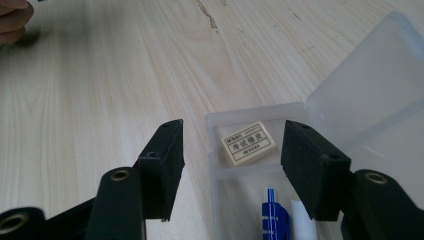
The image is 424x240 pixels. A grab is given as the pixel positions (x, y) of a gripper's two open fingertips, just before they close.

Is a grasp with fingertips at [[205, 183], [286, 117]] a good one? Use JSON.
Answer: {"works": false, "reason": "blocked"}

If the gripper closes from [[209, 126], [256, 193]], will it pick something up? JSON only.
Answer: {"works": true}

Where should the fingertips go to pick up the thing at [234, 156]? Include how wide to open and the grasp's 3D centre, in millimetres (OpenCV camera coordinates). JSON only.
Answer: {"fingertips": [[230, 125], [260, 176]], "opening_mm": 45, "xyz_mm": [24, 22, 160]}

